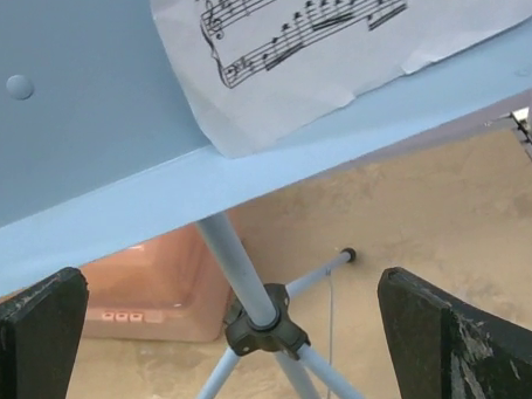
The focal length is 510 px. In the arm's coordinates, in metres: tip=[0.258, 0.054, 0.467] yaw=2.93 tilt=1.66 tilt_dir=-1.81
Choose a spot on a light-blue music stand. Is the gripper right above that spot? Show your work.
Light-blue music stand: pixel (40, 158)
Where the gripper would land: below the picture
Offset right in the picture ≈ -0.063 m
Offset up in the picture ≈ 0.049 m
Picture right, in the arm's axes = (cos(yaw), sin(yaw)) = (cos(2.93), sin(2.93)) = (-0.978, 0.210)
Picture up, in the arm's axes = (-sin(yaw), cos(yaw)) = (-0.210, -0.978)
Move = offset right × picture right + offset up × picture up = -0.063 × (-0.978, 0.210) + 0.049 × (-0.210, -0.978) = (0.051, -0.061) m
New position = tip + move = (0.258, 0.054) + (0.051, -0.061) = (0.309, -0.007) m
Distance to move = √(0.051² + (-0.061)²) = 0.080 m
Lined up (within 0.02 m)? 0.080 ≥ 0.02, so no
